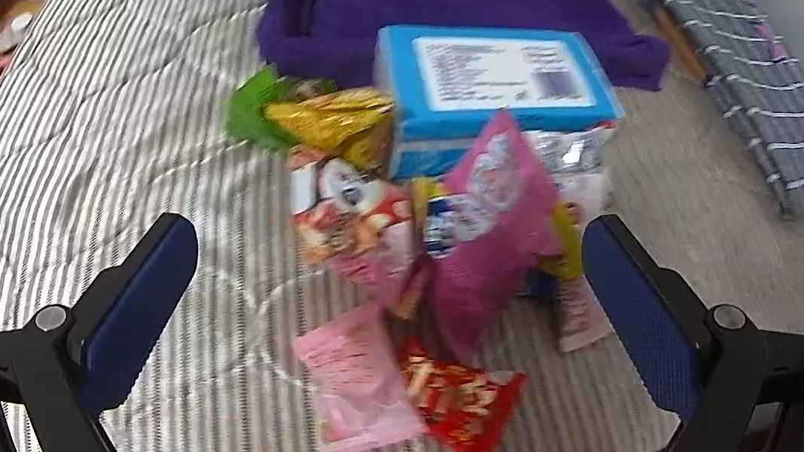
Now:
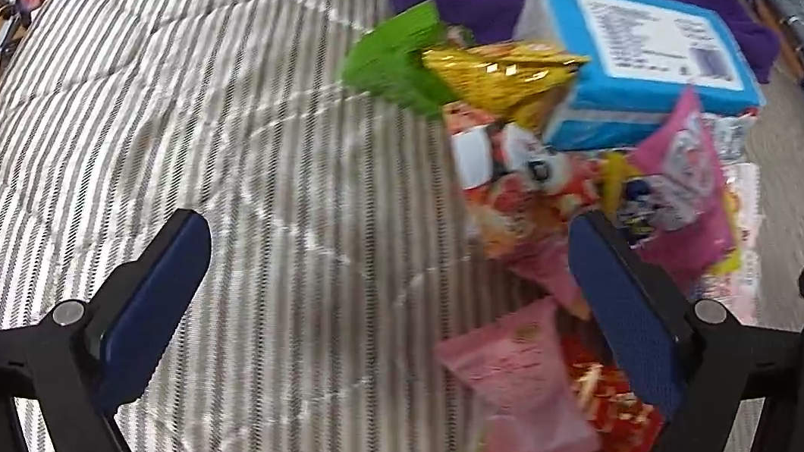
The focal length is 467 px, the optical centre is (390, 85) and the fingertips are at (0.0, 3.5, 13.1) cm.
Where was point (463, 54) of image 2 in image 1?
[298, 106]
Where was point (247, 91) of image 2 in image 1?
[151, 147]
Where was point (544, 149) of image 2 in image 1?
[358, 179]
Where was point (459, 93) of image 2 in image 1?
[298, 137]
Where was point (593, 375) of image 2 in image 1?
[425, 368]
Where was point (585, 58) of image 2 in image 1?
[389, 99]
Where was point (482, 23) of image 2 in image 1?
[344, 73]
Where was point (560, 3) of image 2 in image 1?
[397, 50]
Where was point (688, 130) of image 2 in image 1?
[489, 152]
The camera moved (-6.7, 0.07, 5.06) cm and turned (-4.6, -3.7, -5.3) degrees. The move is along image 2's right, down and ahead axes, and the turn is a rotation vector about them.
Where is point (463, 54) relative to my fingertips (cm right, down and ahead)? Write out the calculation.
Same point in image 1: (298, 106)
Lens distortion: small
Corrected for the turn = (298, 106) rotated by (4.6, 3.7, 5.3) degrees = (329, 61)
Shift in x = 329 - 463 = -134 px
Pixels from centre = 329 - 390 = -61 px
Depth = (focal length * move right - pixels from centre * move ahead) / shift = (467 * (-6.7) - (-61) * 5.06) / (-134) = (-3128.9 - (-308.66)) / (-134) = -2820.24 / (-134) = 21.0 cm
Right of the camera = (x - centre x) * depth / focal length = (463 - 390) * 21.0 / 467 = 3.3 cm
Down from the camera = (y - centre y) * depth / focal length = (54 - 85) * 21.0 / 467 = -1.4 cm
From the fingertips = (right, down, depth) - fingertips = (3.3, -1.4, 21.0) - (0.0, 3.5, 13.1) = (3.3, -4.9, 7.9) cm
Between the fingers? no
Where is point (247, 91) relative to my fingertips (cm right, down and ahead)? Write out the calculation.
Same point in image 1: (151, 147)
Lens distortion: too large to triangulate
Depth ~ 24.6 cm
Right of the camera ~ -7.8 cm
Down from the camera ~ 0.3 cm
From the fingertips = (right, down, depth) - fingertips = (-7.8, 0.3, 24.6) - (0.0, 3.5, 13.1) = (-7.8, -3.2, 11.5) cm
Between the fingers? no
